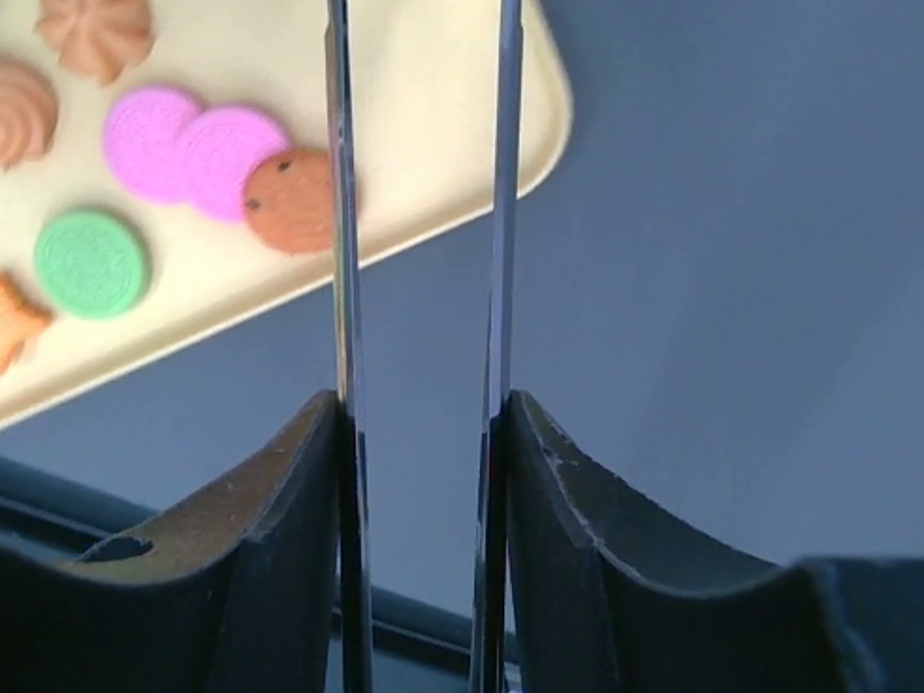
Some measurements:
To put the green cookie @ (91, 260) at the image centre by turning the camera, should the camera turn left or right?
Left

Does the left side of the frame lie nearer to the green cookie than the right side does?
Yes

